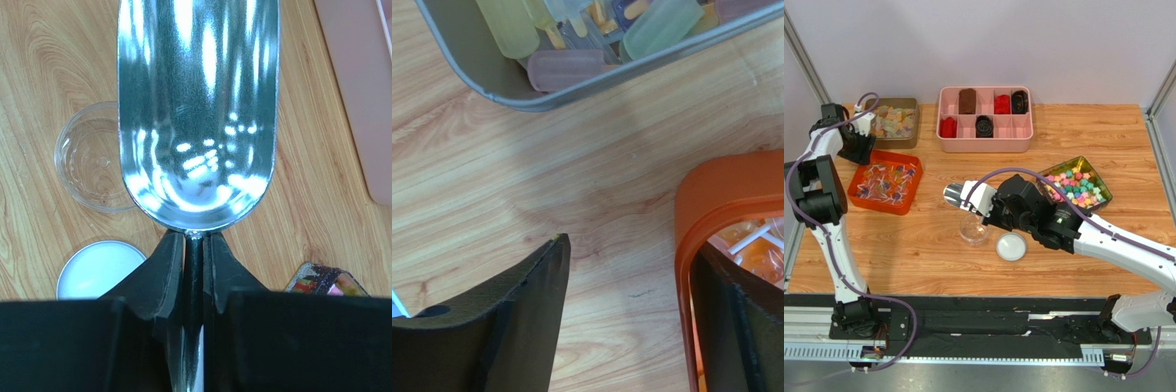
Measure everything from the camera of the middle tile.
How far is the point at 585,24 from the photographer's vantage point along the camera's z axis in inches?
5.46

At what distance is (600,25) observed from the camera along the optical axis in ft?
0.452

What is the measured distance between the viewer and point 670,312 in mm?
174

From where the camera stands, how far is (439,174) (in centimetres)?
17.6

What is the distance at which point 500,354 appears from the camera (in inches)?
2.87

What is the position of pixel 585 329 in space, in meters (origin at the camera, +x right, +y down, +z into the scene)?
(-0.001, 0.069, 0.188)

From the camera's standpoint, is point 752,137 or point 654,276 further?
point 654,276

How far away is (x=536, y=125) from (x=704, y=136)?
7.1 cm

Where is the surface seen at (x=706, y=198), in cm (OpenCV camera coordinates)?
(3.7, 0.1, 10.9)

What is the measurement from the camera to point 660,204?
0.157 metres

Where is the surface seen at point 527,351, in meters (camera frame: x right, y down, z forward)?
(-0.015, 0.038, 0.091)

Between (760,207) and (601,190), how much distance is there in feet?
0.258

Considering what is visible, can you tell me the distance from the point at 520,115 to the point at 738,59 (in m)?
0.092

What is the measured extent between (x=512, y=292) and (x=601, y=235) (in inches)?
3.34

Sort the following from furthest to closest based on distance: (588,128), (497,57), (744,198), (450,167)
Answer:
(450,167)
(588,128)
(497,57)
(744,198)

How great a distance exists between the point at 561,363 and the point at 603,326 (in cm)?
3.6

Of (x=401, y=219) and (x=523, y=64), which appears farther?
(x=401, y=219)

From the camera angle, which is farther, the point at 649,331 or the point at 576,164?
the point at 649,331

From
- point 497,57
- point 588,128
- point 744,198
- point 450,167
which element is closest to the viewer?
point 744,198

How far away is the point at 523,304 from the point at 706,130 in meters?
0.099

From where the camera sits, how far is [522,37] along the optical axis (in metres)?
0.146

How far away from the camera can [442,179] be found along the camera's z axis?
0.579ft

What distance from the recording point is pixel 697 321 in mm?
123
